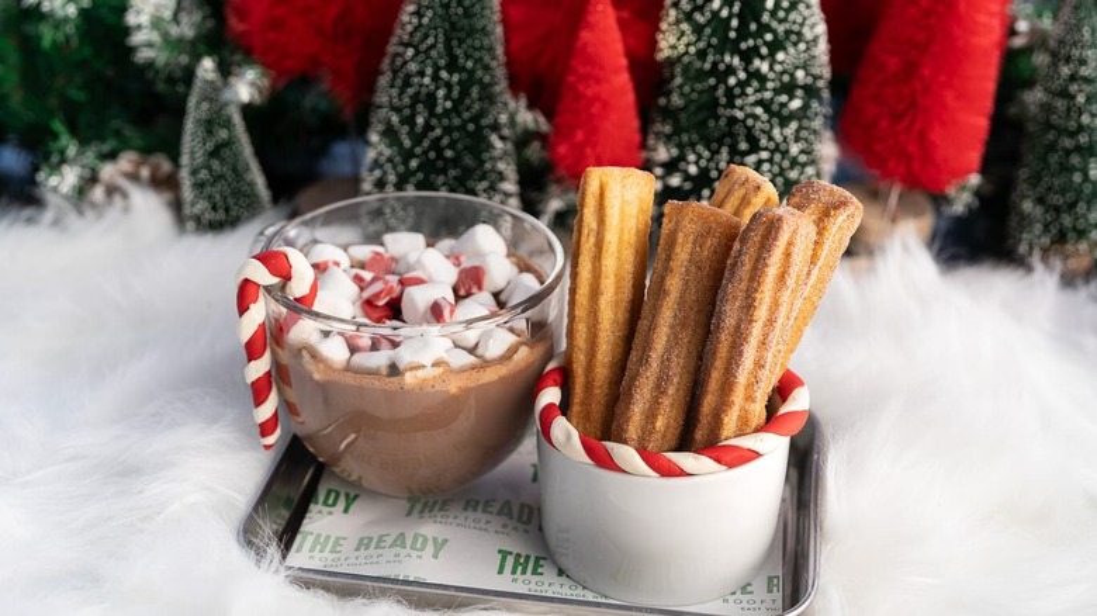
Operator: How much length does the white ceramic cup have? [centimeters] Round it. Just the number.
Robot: 8
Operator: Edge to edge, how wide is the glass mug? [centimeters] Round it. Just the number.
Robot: 11
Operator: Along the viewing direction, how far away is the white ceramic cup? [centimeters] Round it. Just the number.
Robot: 59
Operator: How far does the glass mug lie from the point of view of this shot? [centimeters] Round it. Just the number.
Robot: 60
